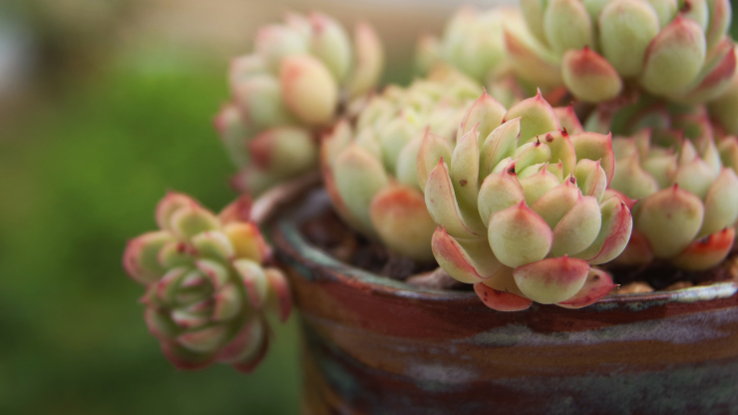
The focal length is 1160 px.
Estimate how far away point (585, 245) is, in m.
0.181
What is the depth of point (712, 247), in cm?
20.4
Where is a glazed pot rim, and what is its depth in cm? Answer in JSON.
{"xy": [384, 286], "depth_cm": 19.8}
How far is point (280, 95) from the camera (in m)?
0.242
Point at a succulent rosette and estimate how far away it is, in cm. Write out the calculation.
Pixel: (627, 25)
Edge pixels: (524, 11), (731, 41)
Apparent size = √((731 − 524)² + (41 − 11)²) = 209 px
Real size ≈ 3.8 cm
Depth = focal length × real size ÷ apparent size = 1160 × 3.8 ÷ 209 = 21.1 cm
